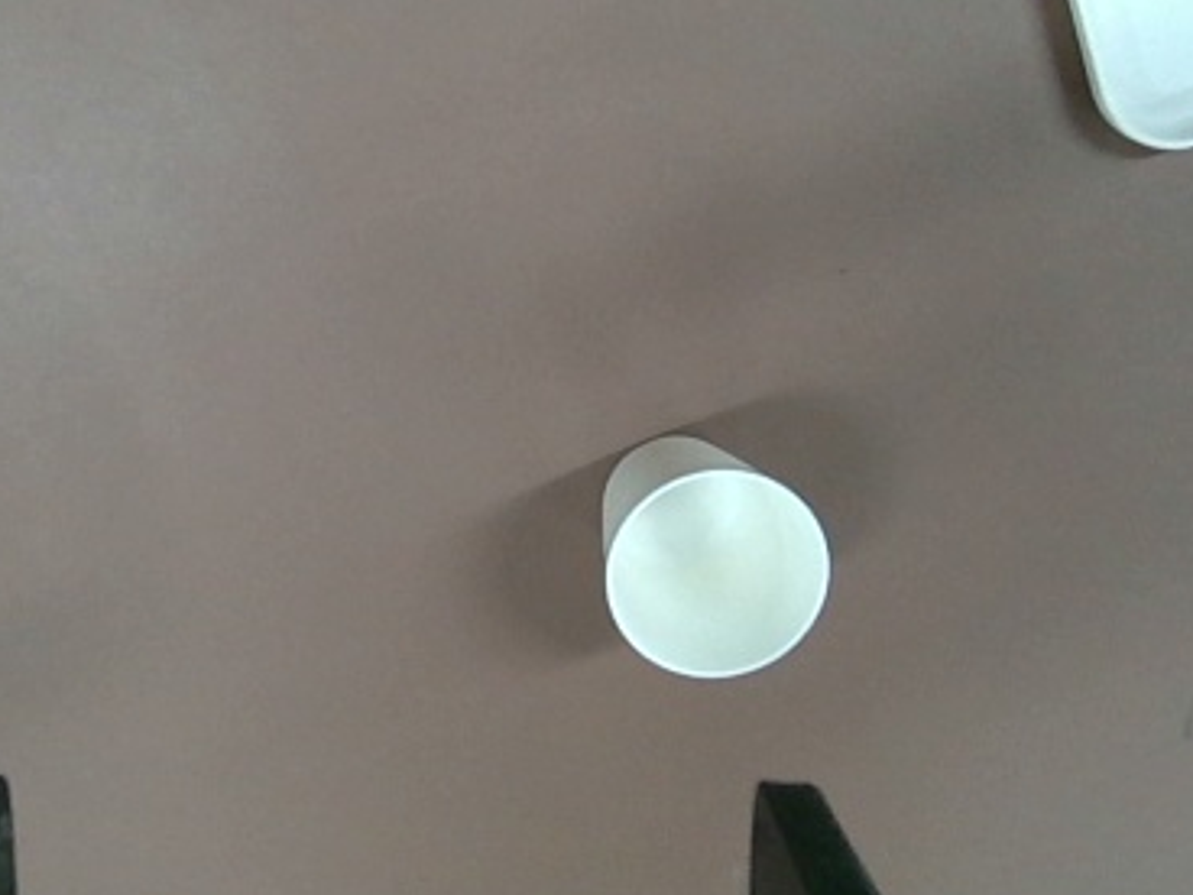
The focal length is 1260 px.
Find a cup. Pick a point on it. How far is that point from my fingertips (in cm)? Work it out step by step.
Where the fingertips would meet: at (382, 849), depth ≈ 16.4 cm
Cup: at (750, 539), depth ≈ 47.6 cm
Forward = object depth - fingertip depth = 47.6 - 16.4 = 31.2 cm
Right of the fingertips ≈ 12.0 cm
Down from the fingertips ≈ 0.0 cm
Straight-line distance = √(forward² + right² + down²) = √(31.2² + 12.0² + 0.0²) = 33.4 cm
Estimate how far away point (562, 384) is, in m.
0.504
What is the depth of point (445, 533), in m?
0.516
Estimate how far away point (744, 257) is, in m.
0.494
